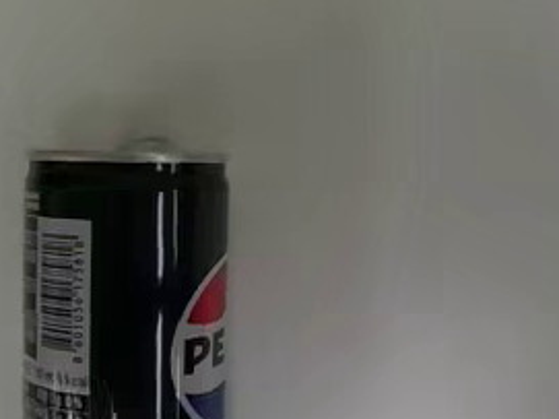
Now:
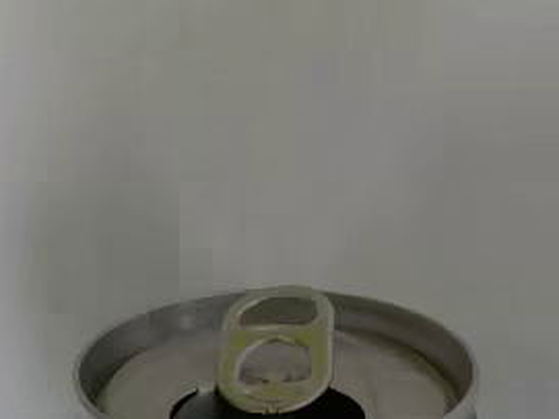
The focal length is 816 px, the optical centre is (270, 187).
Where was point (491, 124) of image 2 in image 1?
[282, 72]
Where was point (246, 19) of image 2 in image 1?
[115, 6]
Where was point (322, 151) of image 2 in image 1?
[169, 95]
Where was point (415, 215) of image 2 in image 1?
[234, 136]
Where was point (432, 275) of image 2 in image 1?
[247, 177]
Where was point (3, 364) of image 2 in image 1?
out of view
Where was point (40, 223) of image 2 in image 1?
out of view
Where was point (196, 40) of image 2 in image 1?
[82, 22]
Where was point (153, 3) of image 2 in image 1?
out of view
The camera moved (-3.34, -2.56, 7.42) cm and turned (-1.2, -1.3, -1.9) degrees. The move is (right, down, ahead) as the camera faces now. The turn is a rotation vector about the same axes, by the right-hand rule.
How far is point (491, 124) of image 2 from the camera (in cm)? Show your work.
Same point in image 1: (282, 72)
Lens distortion: small
With the camera's turn undone = (282, 72) rotated by (1.2, 1.3, 1.9) degrees = (305, 55)
Disparity in x = 305 − 491 = -186 px
Pixels from centre = 305 − 270 = 35 px
Depth = (focal length × move right − pixels from centre × move ahead) ÷ disparity = (816 × (-3.34) − 35 × 7.42) ÷ (-186) = (-2725.44 − 259.7) ÷ (-186) = -2985.14 ÷ (-186) = 16.0 cm
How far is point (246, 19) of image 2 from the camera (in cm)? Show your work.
Same point in image 1: (115, 6)
Lens distortion: small
With the camera's turn undone = (115, 6) rotated by (1.2, 1.3, 1.9) degrees = (140, -16)
Disparity in x = 140 − 246 = -106 px
Pixels from centre = 140 − 270 = -130 px
Depth = (focal length × move right − pixels from centre × move ahead) ÷ disparity = (816 × (-3.34) − (-130) × 7.42) ÷ (-106) = (-2725.44 − (-964.6)) ÷ (-106) = -1760.84 ÷ (-106) = 16.6 cm
